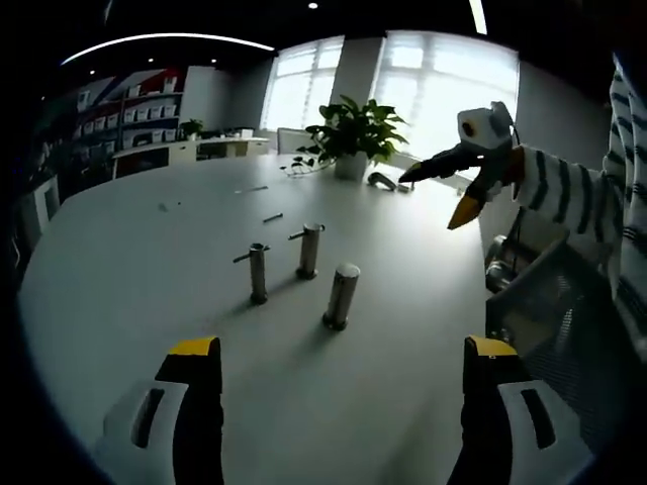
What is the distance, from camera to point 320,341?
0.600 ft

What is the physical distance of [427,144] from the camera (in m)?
2.08

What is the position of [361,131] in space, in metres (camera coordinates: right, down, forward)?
(0.092, -0.448, 0.744)

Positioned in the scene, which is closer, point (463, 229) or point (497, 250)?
point (463, 229)

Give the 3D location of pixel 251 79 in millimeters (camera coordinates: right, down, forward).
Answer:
(-1954, -3777, 3401)

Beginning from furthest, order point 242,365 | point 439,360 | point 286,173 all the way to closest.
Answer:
point 286,173, point 439,360, point 242,365

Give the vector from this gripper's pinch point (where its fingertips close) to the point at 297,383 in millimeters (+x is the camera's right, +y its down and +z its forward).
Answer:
(-35, 49, 25)

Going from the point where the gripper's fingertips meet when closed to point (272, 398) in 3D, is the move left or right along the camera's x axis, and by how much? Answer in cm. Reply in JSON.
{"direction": "left", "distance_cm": 5.2}

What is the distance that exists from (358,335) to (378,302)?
60mm

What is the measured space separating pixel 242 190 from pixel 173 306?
40.7cm

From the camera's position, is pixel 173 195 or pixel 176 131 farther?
pixel 176 131

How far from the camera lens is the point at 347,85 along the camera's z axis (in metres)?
2.27

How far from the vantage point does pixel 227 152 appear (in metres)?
3.04

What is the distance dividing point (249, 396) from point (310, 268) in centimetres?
16.2

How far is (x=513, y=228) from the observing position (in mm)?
1054

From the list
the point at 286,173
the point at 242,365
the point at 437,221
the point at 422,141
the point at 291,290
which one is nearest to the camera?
the point at 242,365

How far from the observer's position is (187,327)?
152 millimetres

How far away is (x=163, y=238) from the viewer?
0.837 feet

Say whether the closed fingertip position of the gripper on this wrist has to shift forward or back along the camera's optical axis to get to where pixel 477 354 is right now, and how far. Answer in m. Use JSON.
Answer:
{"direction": "back", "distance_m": 0.038}

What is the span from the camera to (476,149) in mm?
234

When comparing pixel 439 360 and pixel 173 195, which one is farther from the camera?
pixel 173 195

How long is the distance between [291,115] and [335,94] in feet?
3.53

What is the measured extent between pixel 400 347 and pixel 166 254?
0.32 meters

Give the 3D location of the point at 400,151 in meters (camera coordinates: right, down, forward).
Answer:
(0.750, -1.139, 2.282)

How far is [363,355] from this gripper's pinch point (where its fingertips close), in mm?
75

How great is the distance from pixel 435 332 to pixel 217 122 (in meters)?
5.80

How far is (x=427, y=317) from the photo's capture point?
0.23m
